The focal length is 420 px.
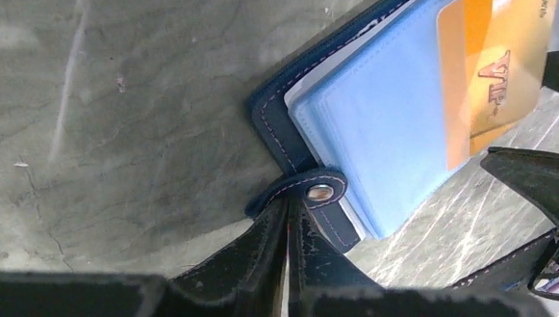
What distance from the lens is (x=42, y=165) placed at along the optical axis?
0.102m

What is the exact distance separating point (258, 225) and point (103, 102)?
4.9 cm

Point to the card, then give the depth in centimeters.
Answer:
(494,48), 14.5 centimeters

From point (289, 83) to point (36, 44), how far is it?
0.201 ft

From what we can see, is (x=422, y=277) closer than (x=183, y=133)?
No

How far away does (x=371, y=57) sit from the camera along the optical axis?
4.69 inches

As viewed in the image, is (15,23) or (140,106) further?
(140,106)

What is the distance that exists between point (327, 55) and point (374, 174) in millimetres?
51

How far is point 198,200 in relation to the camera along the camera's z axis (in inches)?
5.27

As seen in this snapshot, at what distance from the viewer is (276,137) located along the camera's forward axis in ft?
0.423

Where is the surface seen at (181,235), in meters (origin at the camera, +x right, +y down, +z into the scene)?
(-0.032, 0.025, 0.139)

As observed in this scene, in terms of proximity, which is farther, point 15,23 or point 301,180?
point 301,180

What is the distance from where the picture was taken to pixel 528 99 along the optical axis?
0.586ft

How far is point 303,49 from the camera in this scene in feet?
0.392

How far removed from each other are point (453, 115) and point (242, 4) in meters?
0.096

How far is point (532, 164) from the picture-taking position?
14.3 cm

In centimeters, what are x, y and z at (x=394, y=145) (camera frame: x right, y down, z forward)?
(4.2, -0.5, 14.8)

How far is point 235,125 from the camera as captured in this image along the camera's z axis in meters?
0.124
